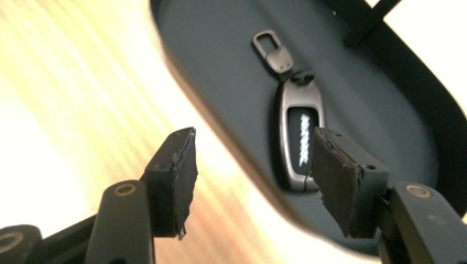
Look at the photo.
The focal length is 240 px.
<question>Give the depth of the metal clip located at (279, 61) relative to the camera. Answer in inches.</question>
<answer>8.1 in</answer>
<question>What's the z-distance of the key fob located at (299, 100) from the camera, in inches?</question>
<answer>7.3 in</answer>
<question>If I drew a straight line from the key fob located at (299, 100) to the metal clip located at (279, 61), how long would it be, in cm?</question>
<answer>4.4 cm</answer>
